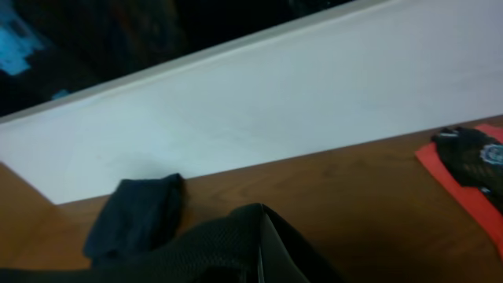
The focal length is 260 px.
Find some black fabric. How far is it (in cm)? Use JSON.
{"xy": [460, 142], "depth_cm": 59.1}
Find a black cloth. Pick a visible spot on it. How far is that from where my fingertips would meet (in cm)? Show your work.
Where the fingertips would meet: at (248, 234), depth ≈ 9.5 cm
Black cloth: at (135, 226), depth ≈ 67.4 cm
Ahead = object depth − fingertip depth = 67.4 − 9.5 = 57.9 cm
Right of the fingertips ≈ -30.2 cm
Down from the fingertips ≈ 19.5 cm
Distance = √(ahead² + right² + down²) = √(57.9² + (-30.2)² + 19.5²) = 68.2 cm
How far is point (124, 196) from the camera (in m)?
0.77
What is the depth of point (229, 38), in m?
0.64
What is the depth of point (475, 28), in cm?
53.7
